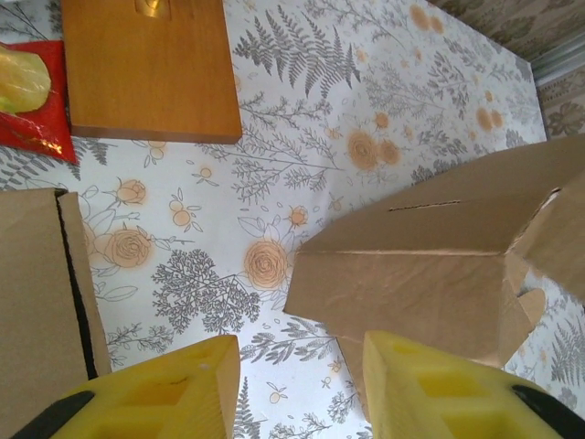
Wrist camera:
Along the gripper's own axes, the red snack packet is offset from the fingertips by 6.2 in left, 1.1 in up and 5.7 in forward.
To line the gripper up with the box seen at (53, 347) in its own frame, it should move 4.6 in left and 2.2 in down.
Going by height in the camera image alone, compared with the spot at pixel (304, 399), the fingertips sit higher.
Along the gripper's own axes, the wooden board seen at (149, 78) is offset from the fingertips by 4.3 in left, 2.1 in up and 8.1 in forward.
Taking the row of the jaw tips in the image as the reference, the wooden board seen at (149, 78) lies above it.
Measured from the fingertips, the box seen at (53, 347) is 5.5 in away.
